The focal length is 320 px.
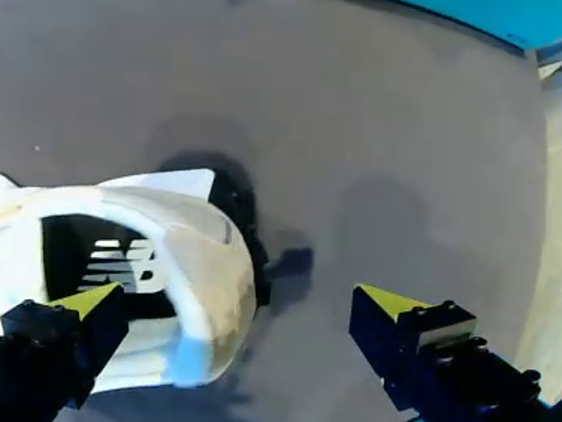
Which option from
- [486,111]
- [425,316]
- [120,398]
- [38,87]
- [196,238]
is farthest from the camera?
[486,111]

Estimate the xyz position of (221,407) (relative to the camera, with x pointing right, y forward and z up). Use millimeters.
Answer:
(-41, 212, -157)

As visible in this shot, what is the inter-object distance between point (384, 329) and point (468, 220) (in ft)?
0.700

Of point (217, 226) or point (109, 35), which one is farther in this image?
point (109, 35)

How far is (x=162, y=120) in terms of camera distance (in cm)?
17.7

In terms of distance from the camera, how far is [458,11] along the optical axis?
0.677 ft

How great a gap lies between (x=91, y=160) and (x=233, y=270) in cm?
13.1

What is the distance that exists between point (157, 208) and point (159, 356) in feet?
0.206

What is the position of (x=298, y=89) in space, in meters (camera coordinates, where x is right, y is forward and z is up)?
(0.013, 0.197, 0.080)

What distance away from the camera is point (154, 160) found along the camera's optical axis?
0.179 metres

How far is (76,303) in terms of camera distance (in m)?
0.078

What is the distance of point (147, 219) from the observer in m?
0.099

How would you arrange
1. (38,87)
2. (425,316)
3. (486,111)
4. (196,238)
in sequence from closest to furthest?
(425,316)
(196,238)
(38,87)
(486,111)

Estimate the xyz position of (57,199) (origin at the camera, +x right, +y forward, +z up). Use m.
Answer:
(-0.082, 0.095, 0.002)

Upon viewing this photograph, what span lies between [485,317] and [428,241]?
0.470 feet

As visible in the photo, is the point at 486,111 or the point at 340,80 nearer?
the point at 340,80

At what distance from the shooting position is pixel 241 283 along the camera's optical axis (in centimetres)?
10.4

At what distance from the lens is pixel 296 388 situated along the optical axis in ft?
0.736

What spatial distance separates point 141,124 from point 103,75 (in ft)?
0.142

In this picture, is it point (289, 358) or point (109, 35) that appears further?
point (289, 358)

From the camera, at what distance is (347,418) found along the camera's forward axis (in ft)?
0.800

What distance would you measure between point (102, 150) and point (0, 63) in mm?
114

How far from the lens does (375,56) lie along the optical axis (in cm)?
20.9
